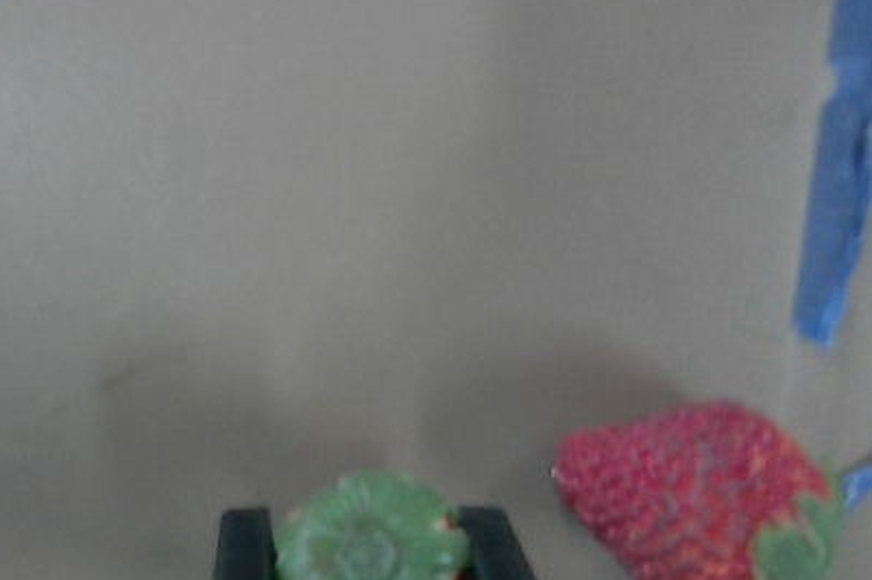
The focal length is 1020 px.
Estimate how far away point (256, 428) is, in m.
0.16
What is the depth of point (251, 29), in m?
0.14
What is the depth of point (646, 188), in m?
0.15
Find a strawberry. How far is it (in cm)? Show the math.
Location: (703, 496)
Endpoints: (634, 578), (777, 427)
Size in pixels = √((777 − 634)² + (578 − 427)²) = 208 px
Real size ≈ 2.9 cm
Depth = focal length × real size ÷ size in pixels = 1020 × 2.9 ÷ 208 = 14.2 cm
